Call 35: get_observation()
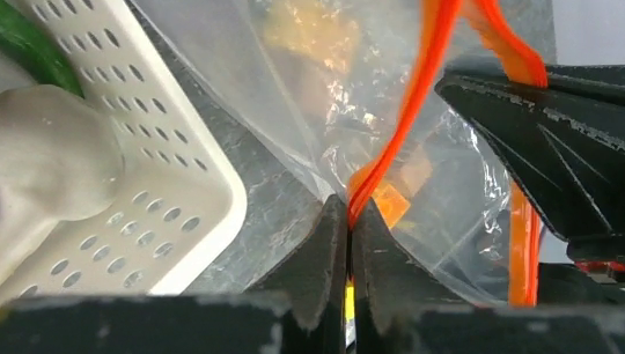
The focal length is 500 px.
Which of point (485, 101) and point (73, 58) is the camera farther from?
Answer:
point (73, 58)
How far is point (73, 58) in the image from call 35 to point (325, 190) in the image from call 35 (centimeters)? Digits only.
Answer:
18.6
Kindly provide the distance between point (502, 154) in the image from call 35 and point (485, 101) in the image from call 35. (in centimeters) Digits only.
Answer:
2.6
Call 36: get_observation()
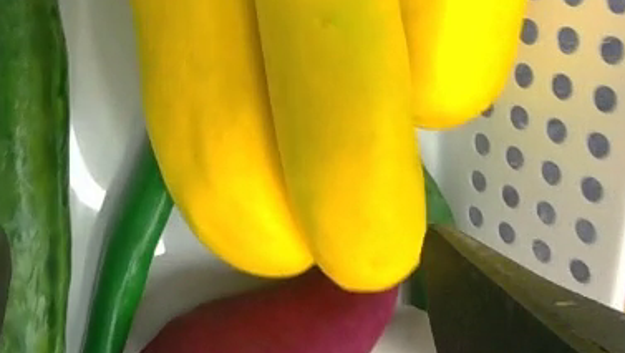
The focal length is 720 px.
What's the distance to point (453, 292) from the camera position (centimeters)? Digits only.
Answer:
13.4
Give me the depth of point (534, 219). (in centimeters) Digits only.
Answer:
25.9
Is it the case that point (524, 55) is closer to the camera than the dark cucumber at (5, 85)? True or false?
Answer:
false
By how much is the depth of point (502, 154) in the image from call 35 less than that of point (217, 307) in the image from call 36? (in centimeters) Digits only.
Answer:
5.6
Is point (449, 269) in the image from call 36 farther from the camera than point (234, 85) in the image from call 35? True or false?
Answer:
false
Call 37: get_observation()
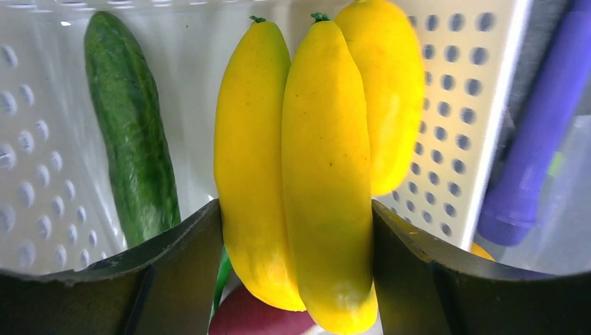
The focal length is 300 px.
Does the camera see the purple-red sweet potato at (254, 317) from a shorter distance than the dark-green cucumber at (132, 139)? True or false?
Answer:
false
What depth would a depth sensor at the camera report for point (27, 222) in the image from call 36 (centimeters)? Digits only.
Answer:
18.3
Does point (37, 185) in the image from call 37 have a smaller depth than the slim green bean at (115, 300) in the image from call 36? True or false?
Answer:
true
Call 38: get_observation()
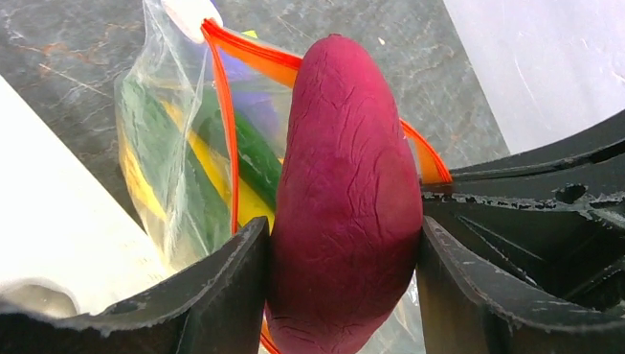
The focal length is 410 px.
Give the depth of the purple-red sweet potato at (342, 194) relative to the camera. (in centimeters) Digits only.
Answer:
12.0
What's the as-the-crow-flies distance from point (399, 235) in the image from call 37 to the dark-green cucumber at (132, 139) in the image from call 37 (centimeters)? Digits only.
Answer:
11.8
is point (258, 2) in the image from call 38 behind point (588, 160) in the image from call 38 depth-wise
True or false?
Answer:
true
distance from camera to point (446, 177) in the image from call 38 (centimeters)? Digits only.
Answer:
16.1
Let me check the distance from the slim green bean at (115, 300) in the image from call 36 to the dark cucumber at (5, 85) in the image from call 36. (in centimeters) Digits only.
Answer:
8.6
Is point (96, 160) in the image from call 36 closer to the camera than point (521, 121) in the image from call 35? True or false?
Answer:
false
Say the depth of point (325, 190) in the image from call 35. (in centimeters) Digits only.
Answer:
35.3
